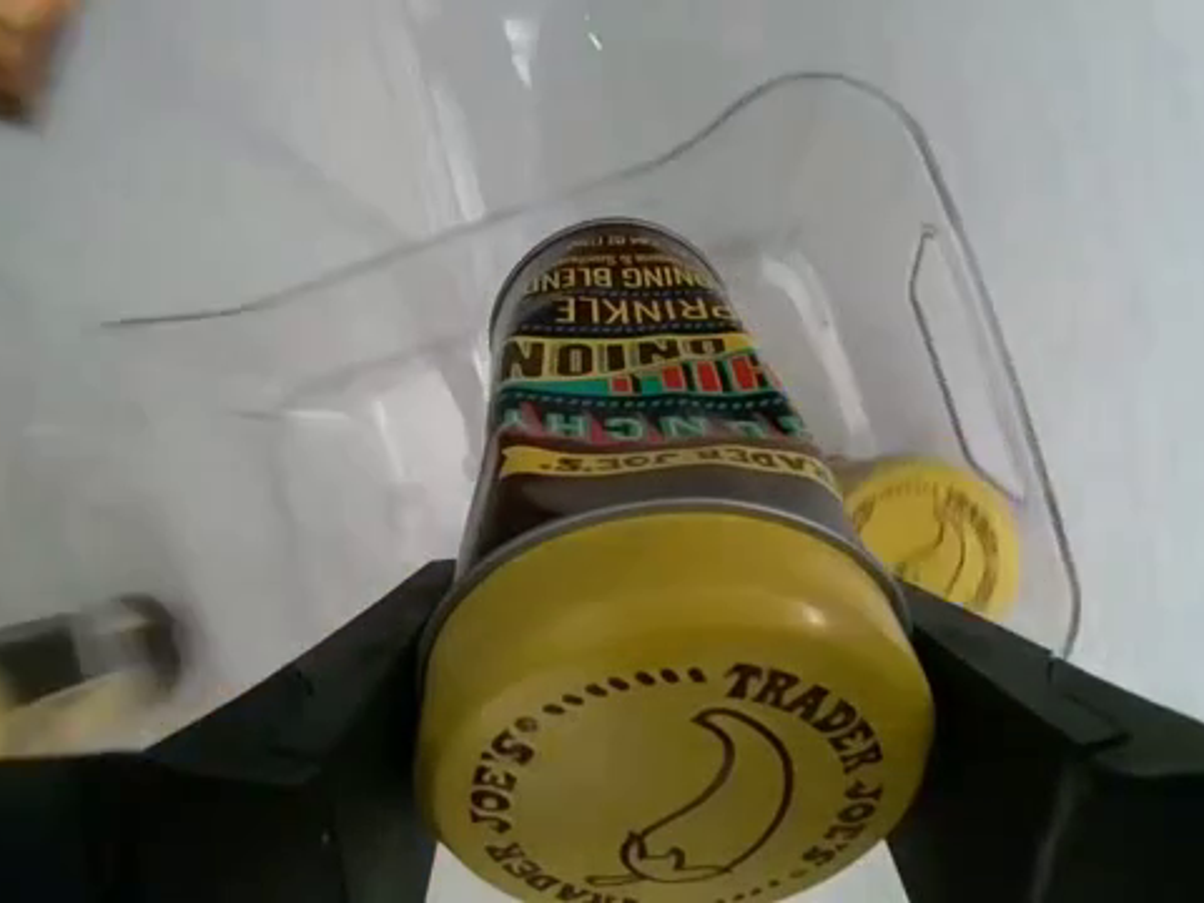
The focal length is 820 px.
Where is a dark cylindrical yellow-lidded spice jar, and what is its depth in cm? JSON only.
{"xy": [668, 658], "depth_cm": 6.6}
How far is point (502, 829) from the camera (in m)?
0.07
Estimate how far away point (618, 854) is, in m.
0.08
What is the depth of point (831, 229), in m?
0.32
